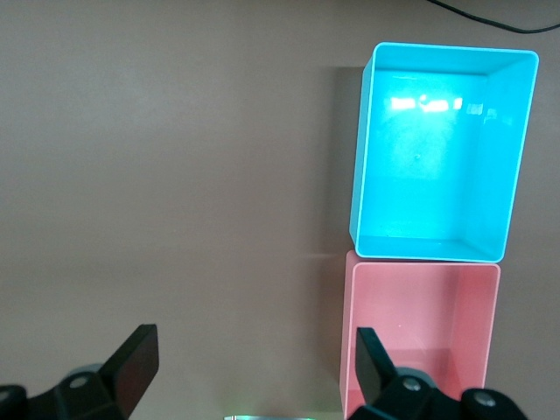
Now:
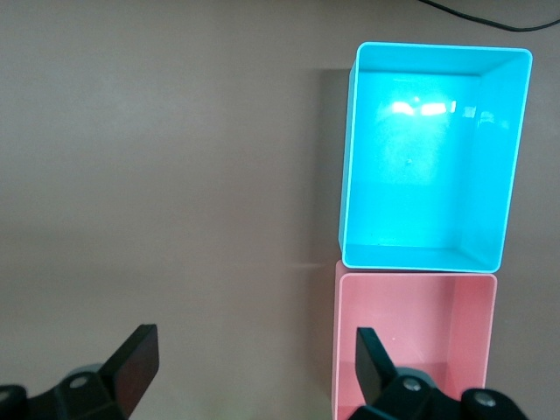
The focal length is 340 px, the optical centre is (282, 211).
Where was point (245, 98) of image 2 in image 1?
[262, 94]
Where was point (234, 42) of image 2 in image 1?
[252, 39]
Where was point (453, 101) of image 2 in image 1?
[458, 99]
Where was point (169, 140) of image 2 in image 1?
[188, 133]
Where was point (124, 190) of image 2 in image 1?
[144, 181]
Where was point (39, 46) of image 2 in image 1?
[63, 41]
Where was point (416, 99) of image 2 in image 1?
[426, 96]
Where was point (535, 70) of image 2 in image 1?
[540, 70]
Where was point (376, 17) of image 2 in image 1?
[389, 18]
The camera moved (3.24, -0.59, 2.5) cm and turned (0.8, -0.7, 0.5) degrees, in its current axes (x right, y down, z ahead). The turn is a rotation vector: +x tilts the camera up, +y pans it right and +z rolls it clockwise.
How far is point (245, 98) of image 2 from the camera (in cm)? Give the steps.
Match in image 1: (262, 94)
Lens distortion: small
With the camera's turn undone = (262, 94) rotated by (-0.8, 0.7, -0.5) degrees = (265, 100)
Shift in x = 265 - 245 = 20 px
Pixels from centre = 265 - 282 = -17 px
Depth = (focal length * move right - pixels from centre * move ahead) / shift = (340 * 3.24 - (-17) * 2.5) / 20 = (1101.6 - (-42.5)) / 20 = 1144.1 / 20 = 57.2 cm
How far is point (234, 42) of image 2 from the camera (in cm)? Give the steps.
Match in image 1: (252, 39)
Lens distortion: small
With the camera's turn undone = (252, 39) rotated by (-0.8, 0.7, -0.5) degrees = (255, 45)
Shift in x = 255 - 234 = 21 px
Pixels from centre = 255 - 282 = -27 px
Depth = (focal length * move right - pixels from centre * move ahead) / shift = (340 * 3.24 - (-27) * 2.5) / 21 = (1101.6 - (-67.5)) / 21 = 1169.1 / 21 = 55.7 cm
